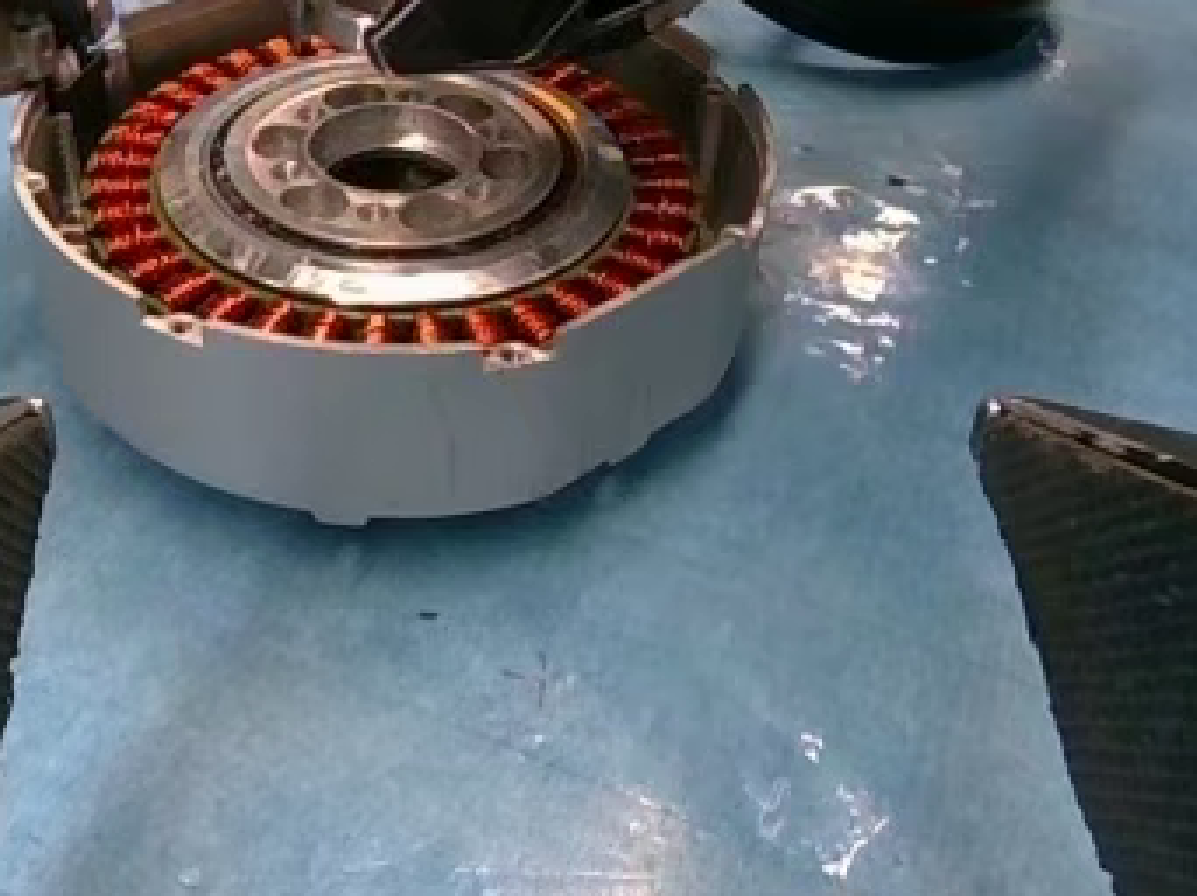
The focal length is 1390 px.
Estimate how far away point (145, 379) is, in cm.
14.5
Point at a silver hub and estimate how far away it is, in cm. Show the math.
Position in the image: (323, 180)
Edges: (158, 158), (620, 214)
Size in pixels = √((620 - 158)² + (214 - 158)²) = 465 px
Real size ≈ 5.7 cm
Distance from the camera = focal length · real size / size in pixels = 1390 · 5.7 / 465 = 17.0 cm
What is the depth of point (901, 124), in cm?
23.4
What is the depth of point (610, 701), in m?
0.140
